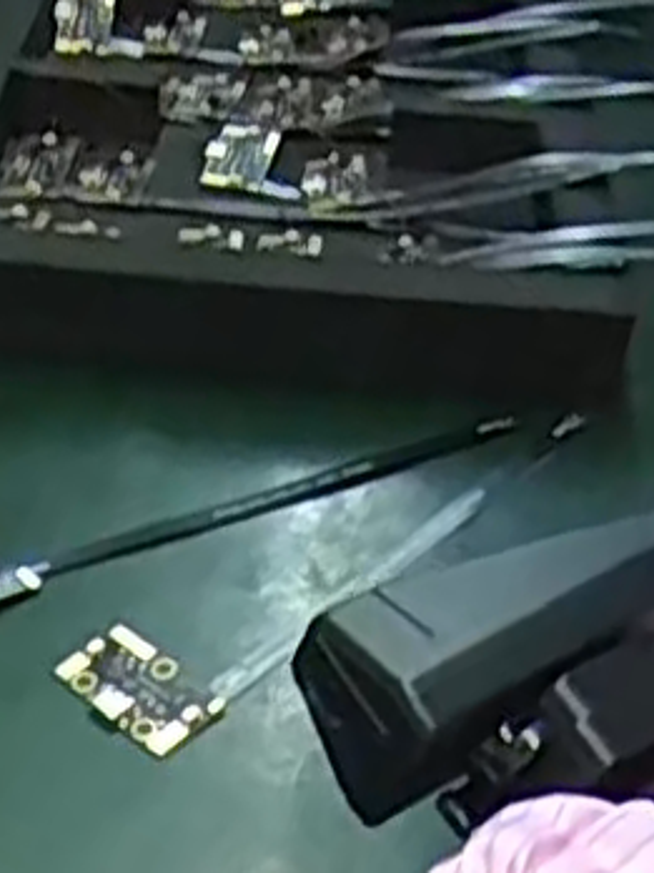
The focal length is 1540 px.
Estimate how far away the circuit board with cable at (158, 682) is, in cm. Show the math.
Edge pixels: (109, 726), (580, 414)
Physical size ≈ 14.6 cm
Size in the image = √((580 - 109)² + (726 - 414)²) = 565 px
Depth = focal length × physical size / size in the image = 1540 × 14.6 / 565 = 39.8 cm
